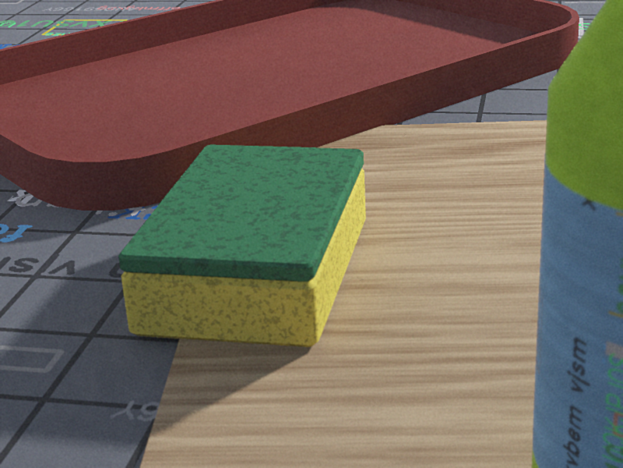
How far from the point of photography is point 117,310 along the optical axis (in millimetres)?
355

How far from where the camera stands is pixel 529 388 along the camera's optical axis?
0.30 metres

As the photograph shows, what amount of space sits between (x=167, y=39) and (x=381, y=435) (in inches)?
15.69

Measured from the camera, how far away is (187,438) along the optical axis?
287mm

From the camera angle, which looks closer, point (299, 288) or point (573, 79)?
point (573, 79)

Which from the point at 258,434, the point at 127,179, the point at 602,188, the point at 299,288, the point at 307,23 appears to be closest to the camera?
the point at 602,188

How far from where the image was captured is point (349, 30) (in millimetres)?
638

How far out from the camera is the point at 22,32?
68.6cm

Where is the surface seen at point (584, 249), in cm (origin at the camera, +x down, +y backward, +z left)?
(0.3, -20.9, -5.2)

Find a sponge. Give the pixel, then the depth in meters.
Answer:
(247, 246), 0.324 meters

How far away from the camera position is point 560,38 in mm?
554

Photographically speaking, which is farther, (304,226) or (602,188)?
(304,226)

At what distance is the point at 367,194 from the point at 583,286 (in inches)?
8.56

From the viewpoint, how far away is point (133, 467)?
280 mm

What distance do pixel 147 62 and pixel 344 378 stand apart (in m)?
0.34

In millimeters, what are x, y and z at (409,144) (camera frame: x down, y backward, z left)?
(-39, -471, -42)

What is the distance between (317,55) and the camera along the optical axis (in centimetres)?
59.5

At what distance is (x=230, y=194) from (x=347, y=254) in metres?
0.04
